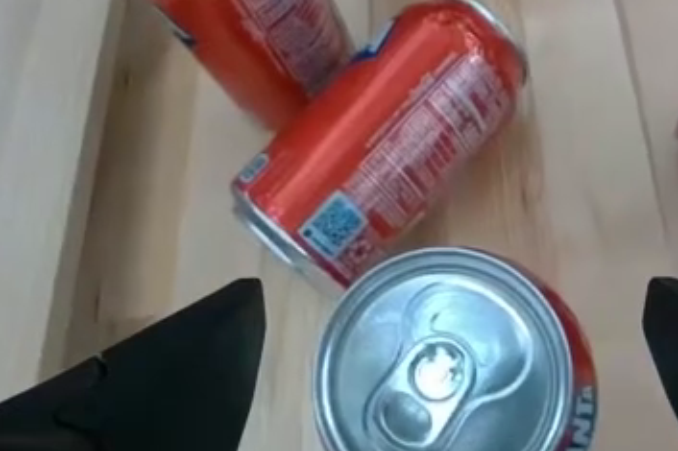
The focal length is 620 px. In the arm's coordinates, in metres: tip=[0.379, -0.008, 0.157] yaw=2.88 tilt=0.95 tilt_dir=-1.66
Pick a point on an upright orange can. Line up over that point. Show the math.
Upright orange can: at (448, 394)
Spot straight below the gripper: (476, 359)
Offset right in the image: about -0.006 m
Offset up in the image: about -0.007 m
Image right, in the arm's axes = (cos(yaw), sin(yaw)) = (cos(2.88), sin(2.88)) = (-0.966, 0.259)
Image up, in the arm's axes = (-sin(yaw), cos(yaw)) = (-0.259, -0.966)
Move = offset right * image right + offset up * image up = -0.006 * (-0.966, 0.259) + (-0.007) * (-0.259, -0.966) = (0.008, 0.005) m
Goal = tip + move = (0.379, -0.008) + (0.008, 0.005) = (0.387, -0.003) m
Distance to move = sqrt(0.008^2 + 0.005^2) = 0.009 m
Lined up already (within 0.02 m)? 0.009 < 0.02, so yes
